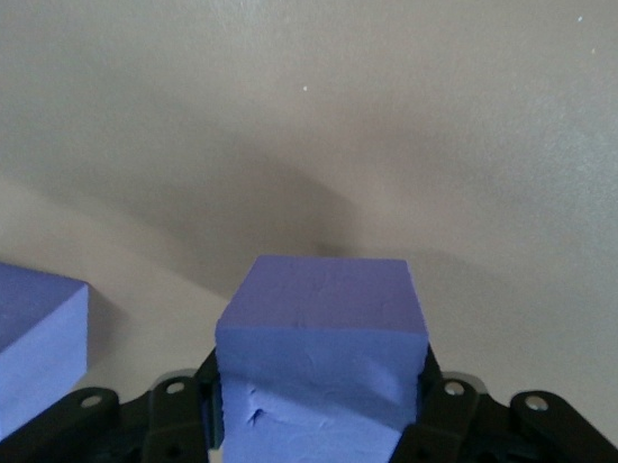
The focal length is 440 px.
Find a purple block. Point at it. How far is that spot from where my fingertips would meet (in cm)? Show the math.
Where the fingertips would meet: at (325, 362), depth: about 16.4 cm
Purple block: at (323, 339), depth: about 12.0 cm
Ahead = object depth - fingertip depth = 12.0 - 16.4 = -4.4 cm
Right of the fingertips: about 0.2 cm
Down from the fingertips: about -2.3 cm
Straight-line distance = sqrt(ahead^2 + right^2 + down^2) = sqrt((-4.4)^2 + 0.2^2 + (-2.3)^2) = 5.0 cm
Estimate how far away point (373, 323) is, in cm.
12.4
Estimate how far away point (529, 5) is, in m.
0.179
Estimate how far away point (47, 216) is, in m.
0.219
